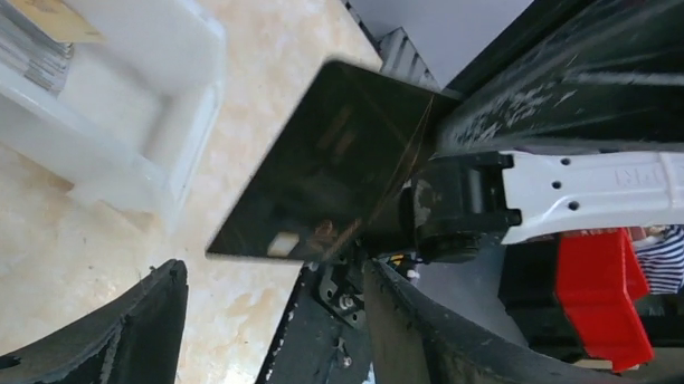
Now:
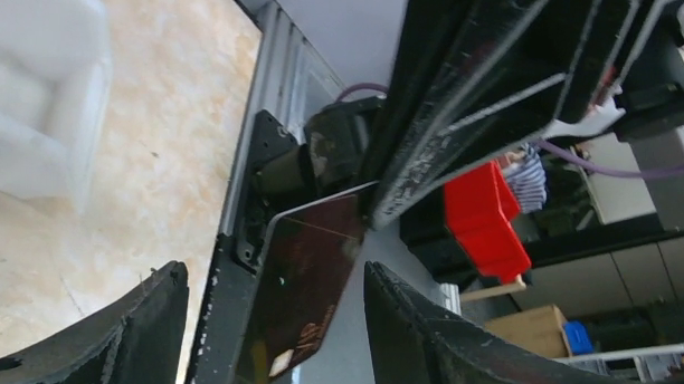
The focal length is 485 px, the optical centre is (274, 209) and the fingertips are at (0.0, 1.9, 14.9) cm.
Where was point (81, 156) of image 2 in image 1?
[178, 177]
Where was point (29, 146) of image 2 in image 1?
[129, 166]
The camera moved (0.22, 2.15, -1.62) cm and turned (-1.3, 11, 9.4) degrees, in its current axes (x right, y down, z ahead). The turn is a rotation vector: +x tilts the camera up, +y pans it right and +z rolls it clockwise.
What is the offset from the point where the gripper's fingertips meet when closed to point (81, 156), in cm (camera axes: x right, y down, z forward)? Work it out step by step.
Match in image 1: (178, 177)
Lens distortion: small
Without the rotation = (178, 177) rotated by (1.3, -11, -9.4) degrees = (71, 189)
Parallax in y = 189 − 156 = 33 px
Pixels from centre = 189 − 209 = -20 px
Depth = (focal length × move down − pixels from centre × move ahead) ÷ parallax = (485 × 2.15 − (-20) × (-1.62)) ÷ 33 = (1042.75 − 32.4) ÷ 33 = 1010.35 ÷ 33 = 30.6 cm
Right of the camera = (x − centre x) × depth ÷ focal length = (81 − 274) × 30.6 ÷ 485 = -12.2 cm
Down from the camera = (y − centre y) × depth ÷ focal length = (156 − 209) × 30.6 ÷ 485 = -3.3 cm
Offset = (right, down, depth) − fingertips = (-12.2, -3.3, 30.6) − (0.0, 1.9, 14.9) = (-12.2, -5.2, 15.7) cm
Would closing now pinch that exact spot? no
